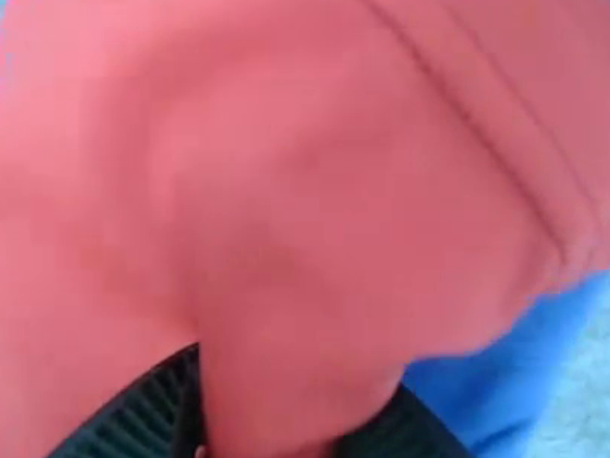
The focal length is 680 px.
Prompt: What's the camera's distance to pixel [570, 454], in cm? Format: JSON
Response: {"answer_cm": 20.3}

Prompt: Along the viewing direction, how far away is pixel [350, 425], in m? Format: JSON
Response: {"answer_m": 0.104}

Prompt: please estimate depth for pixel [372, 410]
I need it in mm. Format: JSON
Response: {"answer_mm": 106}

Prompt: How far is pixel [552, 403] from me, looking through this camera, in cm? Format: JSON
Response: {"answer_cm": 19.7}

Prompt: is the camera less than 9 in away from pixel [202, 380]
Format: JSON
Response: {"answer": true}

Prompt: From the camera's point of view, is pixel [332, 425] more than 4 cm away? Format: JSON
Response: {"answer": true}

